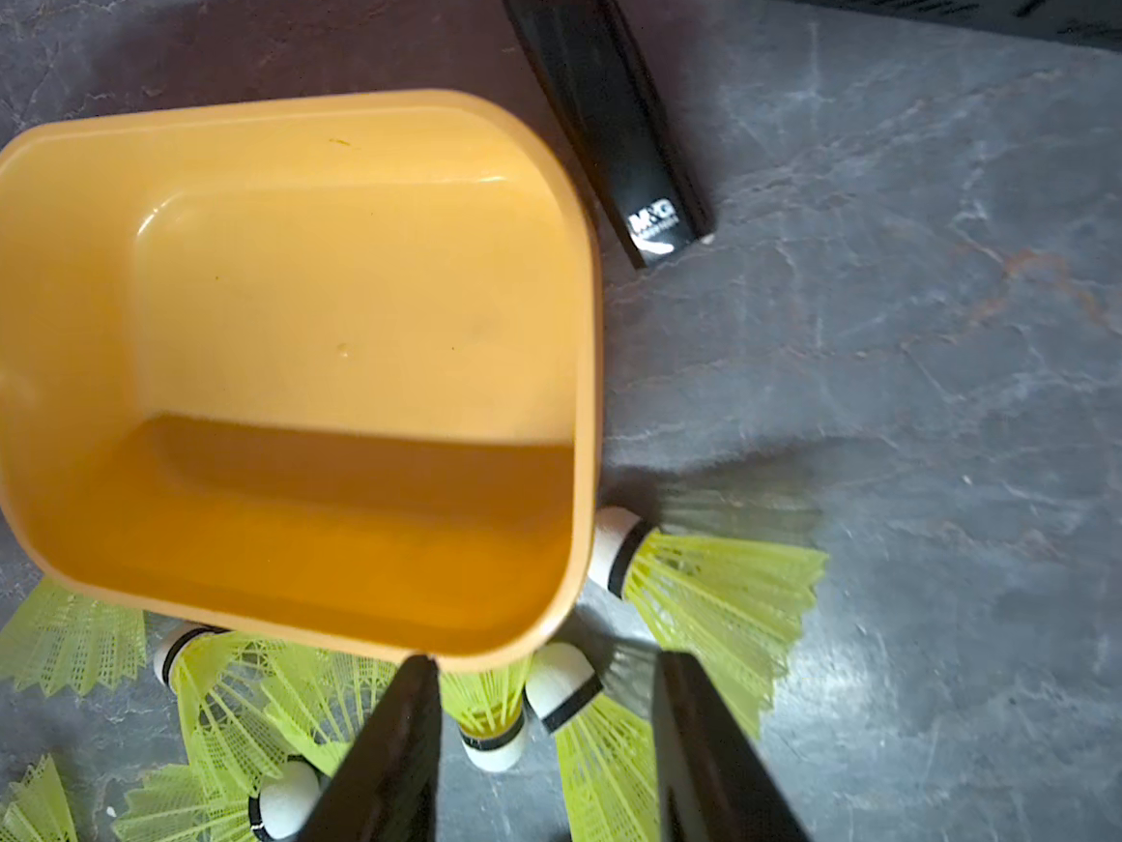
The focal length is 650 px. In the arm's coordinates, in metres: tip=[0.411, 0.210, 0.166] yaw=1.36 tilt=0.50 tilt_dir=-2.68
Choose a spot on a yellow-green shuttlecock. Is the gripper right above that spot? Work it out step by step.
Yellow-green shuttlecock: at (74, 641)
Spot straight below the gripper: (680, 440)
Error right in the image ≈ -0.257 m
Error up in the image ≈ -0.095 m
Image right, in the arm's axes = (cos(yaw), sin(yaw)) = (cos(1.36), sin(1.36)) = (0.209, 0.978)
Image up, in the arm's axes = (-sin(yaw), cos(yaw)) = (-0.978, 0.209)
Move = error right × image right + error up × image up = -0.257 × (0.209, 0.978) + (-0.095) × (-0.978, 0.209) = (0.039, -0.271) m
Target = tip + move = (0.411, 0.210) + (0.039, -0.271) = (0.450, -0.061) m
Length of the move = √(0.039² + (-0.271)²) = 0.274 m
Lined up (within 0.02 m)? 0.274 ≥ 0.02, so no
